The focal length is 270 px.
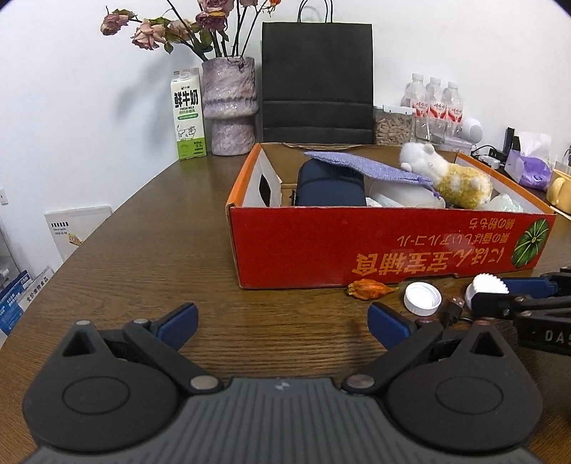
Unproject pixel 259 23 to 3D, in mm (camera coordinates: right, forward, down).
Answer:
(-61, 518, -555)

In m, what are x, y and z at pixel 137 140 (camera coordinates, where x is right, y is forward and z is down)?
(-0.446, 0.688, -0.299)

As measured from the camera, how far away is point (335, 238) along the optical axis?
7.01 inches

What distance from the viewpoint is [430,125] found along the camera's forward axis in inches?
22.45

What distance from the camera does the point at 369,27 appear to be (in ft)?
1.413

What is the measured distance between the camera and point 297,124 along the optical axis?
0.568m

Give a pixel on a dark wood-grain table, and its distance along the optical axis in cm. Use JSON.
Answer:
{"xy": [150, 250], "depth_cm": 26.5}

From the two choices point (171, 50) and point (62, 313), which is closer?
point (62, 313)

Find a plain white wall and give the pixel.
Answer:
(71, 89)

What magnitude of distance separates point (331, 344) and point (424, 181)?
225 mm

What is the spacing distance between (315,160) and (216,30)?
0.397 meters

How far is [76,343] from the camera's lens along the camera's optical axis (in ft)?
0.222

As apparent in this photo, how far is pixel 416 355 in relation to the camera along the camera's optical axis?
0.224 ft

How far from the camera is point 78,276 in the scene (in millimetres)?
225

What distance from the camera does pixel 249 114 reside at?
1.859ft

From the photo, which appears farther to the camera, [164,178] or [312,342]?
[164,178]

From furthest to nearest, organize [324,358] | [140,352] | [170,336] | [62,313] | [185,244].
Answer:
[185,244] > [62,313] > [324,358] > [170,336] > [140,352]

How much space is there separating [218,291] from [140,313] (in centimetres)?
6.8
